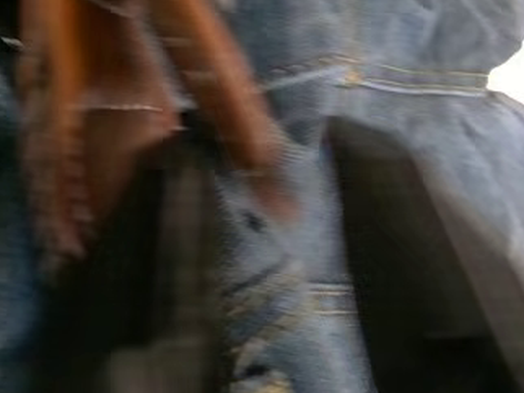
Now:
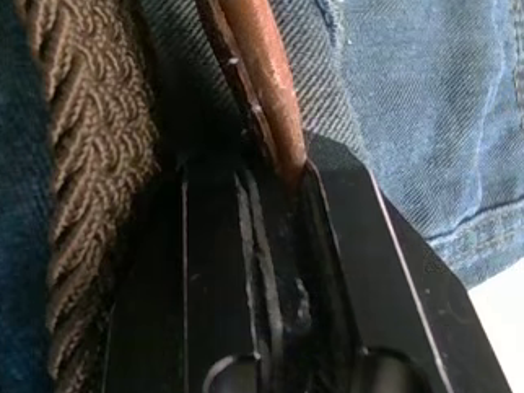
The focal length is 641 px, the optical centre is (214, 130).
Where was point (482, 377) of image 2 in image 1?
on the gripper
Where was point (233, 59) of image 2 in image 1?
moved
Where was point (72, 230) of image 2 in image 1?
out of view
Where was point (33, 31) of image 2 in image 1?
moved
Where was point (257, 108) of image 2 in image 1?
moved
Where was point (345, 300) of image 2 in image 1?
on the gripper
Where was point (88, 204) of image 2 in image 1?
out of view
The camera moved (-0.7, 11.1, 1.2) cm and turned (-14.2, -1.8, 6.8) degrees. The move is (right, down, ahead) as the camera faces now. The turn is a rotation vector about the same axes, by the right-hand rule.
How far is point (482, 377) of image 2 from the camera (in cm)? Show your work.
Match in image 1: it moves with the camera, so can't triangulate
Estimated depth ≈ 5.6 cm
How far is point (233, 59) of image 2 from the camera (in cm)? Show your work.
Match in image 1: it moved, so can't triangulate
Estimated depth ≈ 7.7 cm
